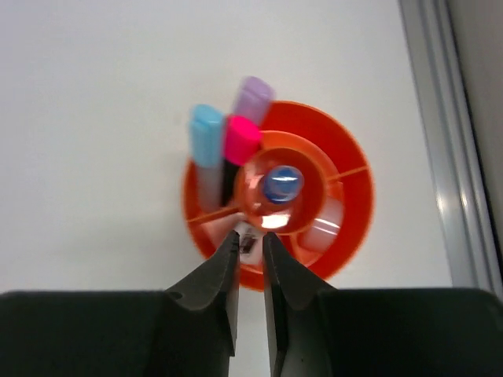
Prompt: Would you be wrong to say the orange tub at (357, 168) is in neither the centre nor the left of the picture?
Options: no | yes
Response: no

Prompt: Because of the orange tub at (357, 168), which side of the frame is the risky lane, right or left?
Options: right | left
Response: right

